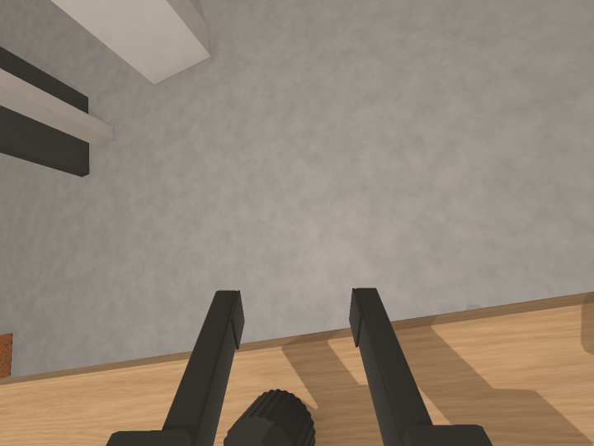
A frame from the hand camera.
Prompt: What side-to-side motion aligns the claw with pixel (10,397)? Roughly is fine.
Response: Roughly 25 cm left for pixel (10,397).

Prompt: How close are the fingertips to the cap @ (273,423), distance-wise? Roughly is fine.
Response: Approximately 6 cm.

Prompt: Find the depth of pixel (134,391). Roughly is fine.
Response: Close to 19 cm.

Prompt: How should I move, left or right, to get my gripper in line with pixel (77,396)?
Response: Left, as far as I can tell.

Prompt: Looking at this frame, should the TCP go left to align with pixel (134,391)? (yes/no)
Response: Yes

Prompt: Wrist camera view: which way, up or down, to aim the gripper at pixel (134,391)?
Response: Needs to go down.

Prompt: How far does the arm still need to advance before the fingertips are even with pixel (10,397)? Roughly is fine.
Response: 3 cm more.

